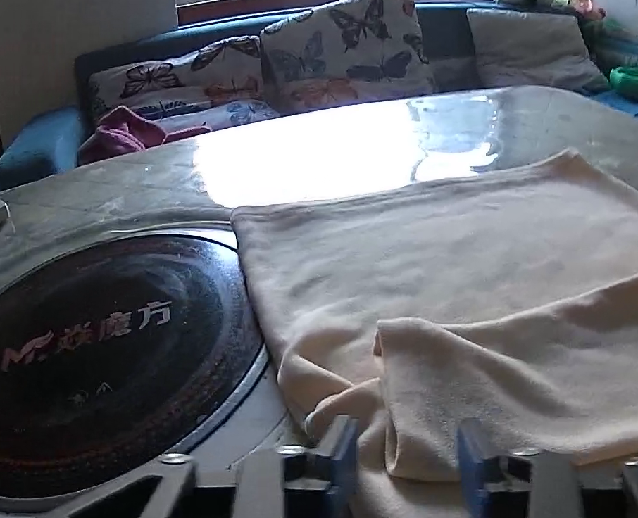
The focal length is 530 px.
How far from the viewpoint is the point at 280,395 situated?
21.9 cm

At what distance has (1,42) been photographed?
1537 millimetres

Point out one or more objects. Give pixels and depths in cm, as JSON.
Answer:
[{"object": "cream garment", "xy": [510, 286], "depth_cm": 25.3}, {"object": "round black cooktop", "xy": [88, 343], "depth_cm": 26.9}, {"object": "sofa", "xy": [449, 72], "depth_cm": 198.4}]

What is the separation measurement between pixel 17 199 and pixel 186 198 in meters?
0.23

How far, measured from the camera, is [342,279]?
27.8cm

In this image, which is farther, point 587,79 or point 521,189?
point 587,79

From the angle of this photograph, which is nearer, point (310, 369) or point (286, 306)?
point (310, 369)

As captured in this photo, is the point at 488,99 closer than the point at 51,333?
No

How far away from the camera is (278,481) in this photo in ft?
0.30

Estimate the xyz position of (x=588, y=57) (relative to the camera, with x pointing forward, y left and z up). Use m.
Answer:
(1.960, -1.140, 0.920)

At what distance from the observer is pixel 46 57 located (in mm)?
1624

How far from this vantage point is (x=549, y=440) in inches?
6.17

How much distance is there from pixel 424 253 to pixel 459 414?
13.3cm

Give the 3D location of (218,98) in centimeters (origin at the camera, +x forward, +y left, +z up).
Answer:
(166.9, 34.5, 53.4)

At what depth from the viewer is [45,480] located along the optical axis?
7.41 inches

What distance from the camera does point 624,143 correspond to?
1.505 ft

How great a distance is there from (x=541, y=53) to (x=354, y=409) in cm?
217.7

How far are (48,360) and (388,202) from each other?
0.24 metres
